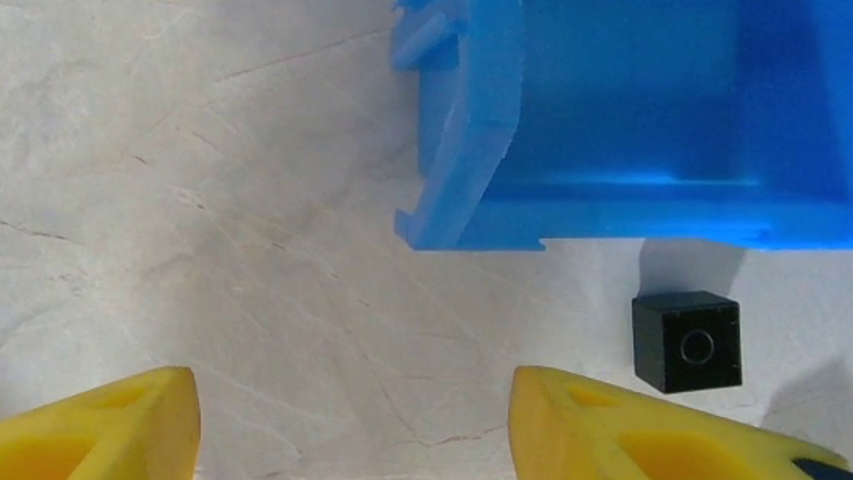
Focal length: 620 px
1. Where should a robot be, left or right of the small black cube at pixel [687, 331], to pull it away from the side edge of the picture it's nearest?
left
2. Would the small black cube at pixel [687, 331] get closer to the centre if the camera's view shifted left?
no
